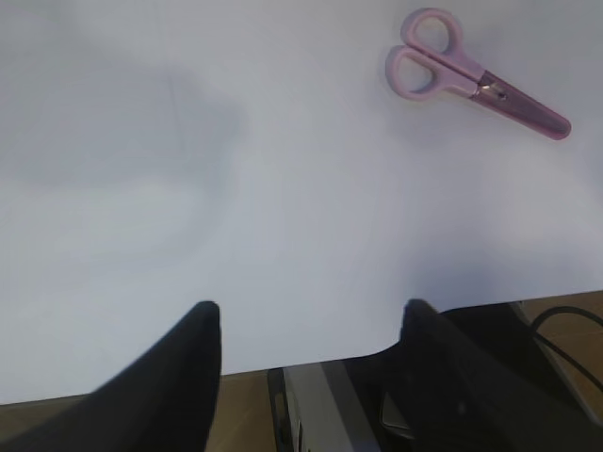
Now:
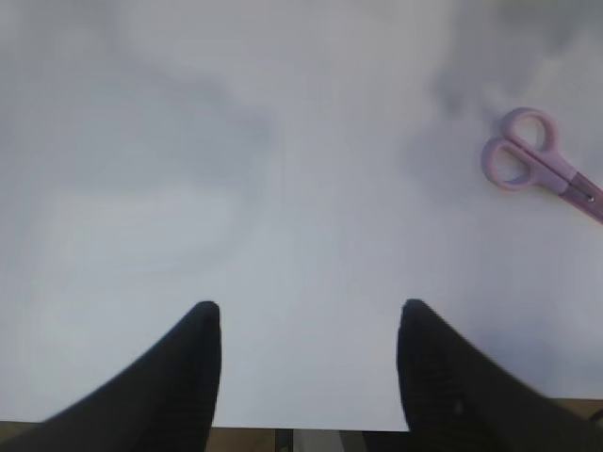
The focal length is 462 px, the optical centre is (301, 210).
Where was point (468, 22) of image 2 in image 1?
out of view
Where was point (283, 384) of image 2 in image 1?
hidden
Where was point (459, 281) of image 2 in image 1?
[380, 202]
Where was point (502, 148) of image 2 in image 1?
[405, 56]
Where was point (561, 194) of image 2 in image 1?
[472, 96]
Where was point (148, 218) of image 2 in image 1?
[40, 187]
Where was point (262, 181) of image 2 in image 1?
[156, 128]
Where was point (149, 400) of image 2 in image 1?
on the gripper
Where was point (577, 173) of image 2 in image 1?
[485, 72]
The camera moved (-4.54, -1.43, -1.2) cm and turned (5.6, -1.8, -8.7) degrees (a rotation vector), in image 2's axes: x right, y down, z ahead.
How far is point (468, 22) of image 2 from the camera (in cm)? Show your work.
Same point in image 1: out of view, so can't triangulate
Depth: about 29.1 cm
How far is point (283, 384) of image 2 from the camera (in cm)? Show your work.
Same point in image 1: hidden, so can't triangulate
Depth: about 29.9 cm
